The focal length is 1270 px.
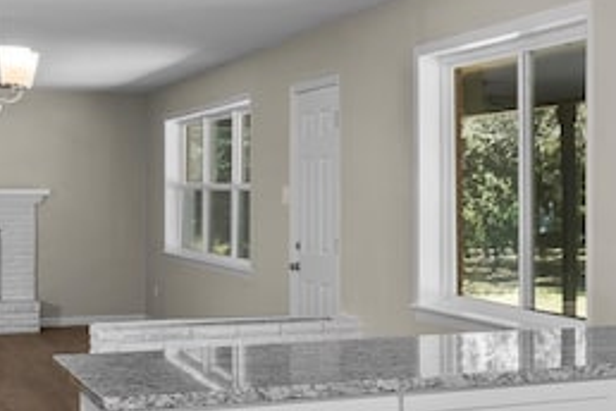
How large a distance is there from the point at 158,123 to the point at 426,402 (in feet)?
31.5

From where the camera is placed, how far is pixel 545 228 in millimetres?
5209

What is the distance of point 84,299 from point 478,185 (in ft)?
25.3

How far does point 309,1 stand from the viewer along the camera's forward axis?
6499 millimetres

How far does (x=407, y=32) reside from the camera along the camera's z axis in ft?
20.6

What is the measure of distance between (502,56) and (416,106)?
0.68m

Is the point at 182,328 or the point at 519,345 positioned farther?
the point at 182,328

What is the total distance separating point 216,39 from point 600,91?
406cm

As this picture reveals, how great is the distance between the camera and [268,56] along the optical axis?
8639 mm

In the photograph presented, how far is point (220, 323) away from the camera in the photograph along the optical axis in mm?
5637

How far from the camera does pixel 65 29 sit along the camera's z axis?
7910 mm

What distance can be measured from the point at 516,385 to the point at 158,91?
964 cm

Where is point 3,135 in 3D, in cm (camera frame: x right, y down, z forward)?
(-286, -67, 1249)

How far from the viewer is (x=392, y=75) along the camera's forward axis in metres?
6.49

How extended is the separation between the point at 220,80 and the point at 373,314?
365 centimetres

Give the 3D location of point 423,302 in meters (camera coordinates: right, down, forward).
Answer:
(0.56, 0.46, 6.09)

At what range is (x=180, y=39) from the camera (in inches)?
324

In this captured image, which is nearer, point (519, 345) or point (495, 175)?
point (519, 345)

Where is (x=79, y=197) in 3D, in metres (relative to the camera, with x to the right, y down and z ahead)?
(-2.20, -0.09, 12.81)

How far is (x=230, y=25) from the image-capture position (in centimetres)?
748
